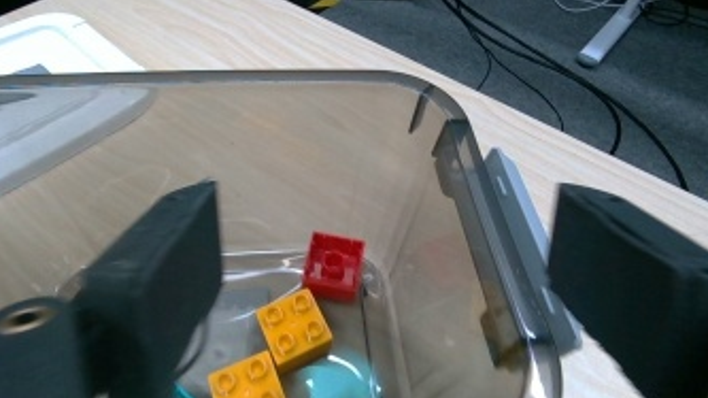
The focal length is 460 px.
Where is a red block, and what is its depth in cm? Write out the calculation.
Pixel: (334, 267)
Opposite edges: (328, 299), (339, 236)
Size in the image = √((339 - 328)² + (299 - 236)²) = 64 px
True size ≈ 3.6 cm
Distance = focal length × true size / size in the image = 460 × 3.6 / 64 = 25.9 cm
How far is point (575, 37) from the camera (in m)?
1.644
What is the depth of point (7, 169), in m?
0.214
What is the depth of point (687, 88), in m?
1.502
